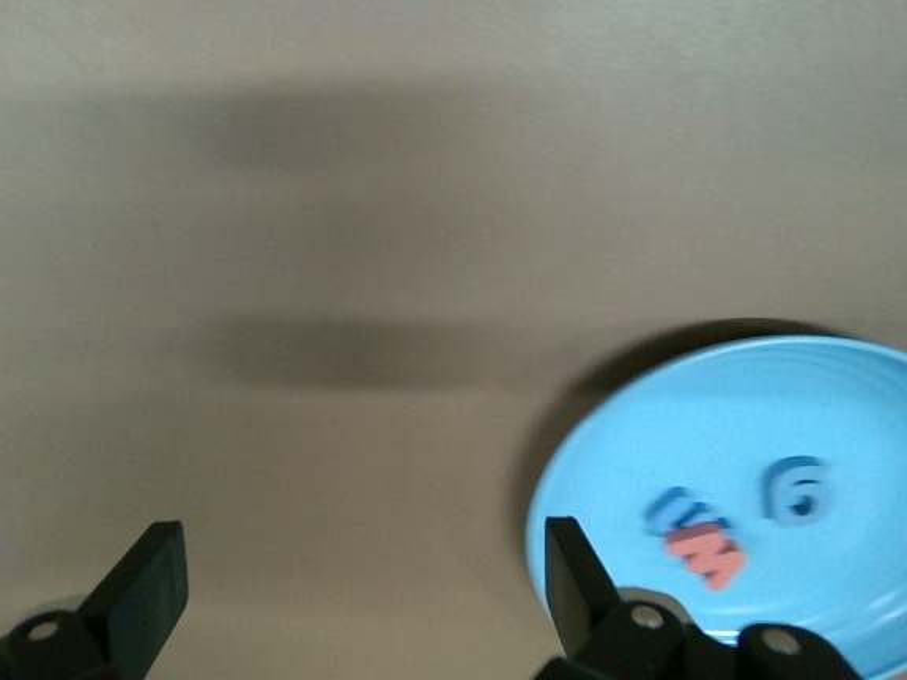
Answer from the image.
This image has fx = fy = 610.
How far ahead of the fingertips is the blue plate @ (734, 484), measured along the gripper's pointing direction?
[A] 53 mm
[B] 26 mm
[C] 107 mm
C
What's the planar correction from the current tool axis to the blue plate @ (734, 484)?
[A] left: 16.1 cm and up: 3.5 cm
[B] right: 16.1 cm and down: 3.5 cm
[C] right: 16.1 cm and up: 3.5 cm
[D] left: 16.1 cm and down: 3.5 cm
B
